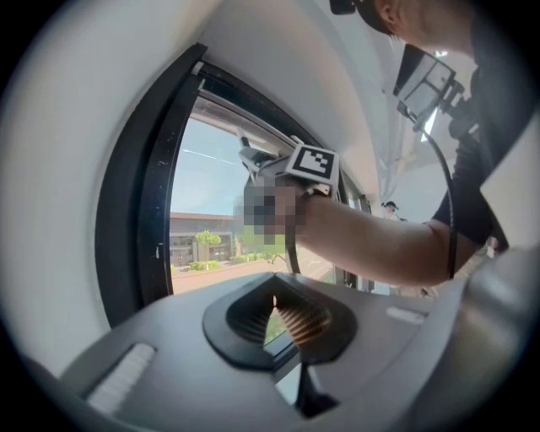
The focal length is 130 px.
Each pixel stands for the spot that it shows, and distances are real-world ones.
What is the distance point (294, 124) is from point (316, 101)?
0.576 feet

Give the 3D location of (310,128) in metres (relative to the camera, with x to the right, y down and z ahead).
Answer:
(0.206, -0.430, 0.565)

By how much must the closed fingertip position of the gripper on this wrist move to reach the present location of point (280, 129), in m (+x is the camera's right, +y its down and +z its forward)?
(0.027, -0.347, 0.290)

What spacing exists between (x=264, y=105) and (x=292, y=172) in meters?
0.32

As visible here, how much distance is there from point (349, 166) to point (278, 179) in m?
1.07

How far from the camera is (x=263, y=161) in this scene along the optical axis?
19.9 cm

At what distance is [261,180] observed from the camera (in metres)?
0.18

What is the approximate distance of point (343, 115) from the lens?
460 millimetres

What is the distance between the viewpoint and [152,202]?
0.12 meters

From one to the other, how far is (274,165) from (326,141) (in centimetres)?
68.2

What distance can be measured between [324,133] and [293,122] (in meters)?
0.31

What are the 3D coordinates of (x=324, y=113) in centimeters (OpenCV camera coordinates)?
(24.5, -45.2, 46.5)

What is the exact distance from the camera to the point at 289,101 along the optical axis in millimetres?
415

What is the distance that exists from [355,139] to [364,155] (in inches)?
9.44

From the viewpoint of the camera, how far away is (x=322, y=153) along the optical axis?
0.16m

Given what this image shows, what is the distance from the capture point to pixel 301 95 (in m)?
0.39

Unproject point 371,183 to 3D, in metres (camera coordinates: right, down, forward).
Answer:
(1.232, -0.357, 1.291)

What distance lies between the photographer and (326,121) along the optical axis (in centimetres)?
51.4

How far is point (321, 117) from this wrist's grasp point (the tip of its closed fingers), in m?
0.67

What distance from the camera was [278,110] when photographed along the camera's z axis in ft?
1.13
